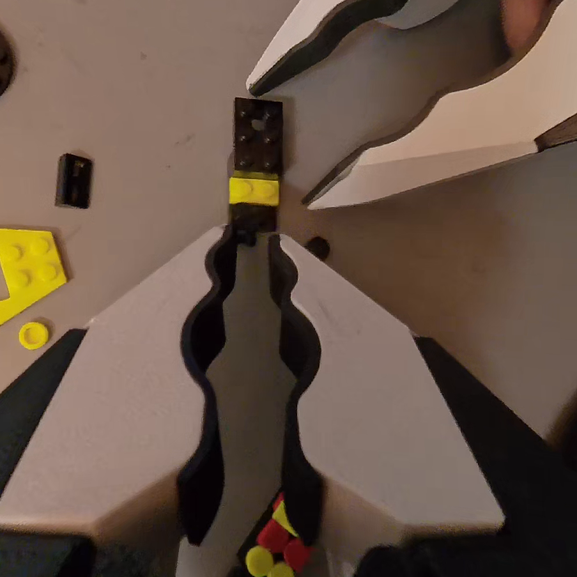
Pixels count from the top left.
Q: What's the depth of the yellow wedge plate located at (20, 270) in this frame, in cm? Just the number.
A: 15
Q: Work out how far point (319, 234) is from the camera's viewpoint. Give it in cm. Just the number.
A: 18
Q: Need depth of the small assembly located at (255, 164) from the camera. Give it in cm. Just the number.
A: 17
Q: Tell me which of point (12, 156) and point (533, 73) sits nearer to the lens.
A: point (533, 73)
Q: I'd like to know the distance between the small assembly located at (255, 164) and the yellow wedge plate located at (20, 270). Give it in cm. Just the number.
A: 8
